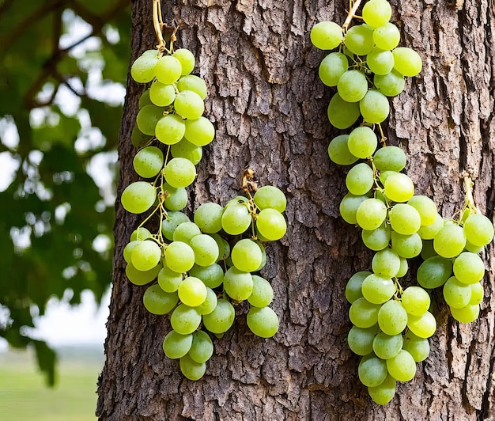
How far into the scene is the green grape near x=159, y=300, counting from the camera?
0.524 m.
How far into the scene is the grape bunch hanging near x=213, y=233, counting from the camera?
0.531 m.
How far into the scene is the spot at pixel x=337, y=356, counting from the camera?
0.537 m.
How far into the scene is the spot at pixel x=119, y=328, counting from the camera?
0.560 m.
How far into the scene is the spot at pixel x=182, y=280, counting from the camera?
0.520 m.
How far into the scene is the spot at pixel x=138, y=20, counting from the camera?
0.594 m.
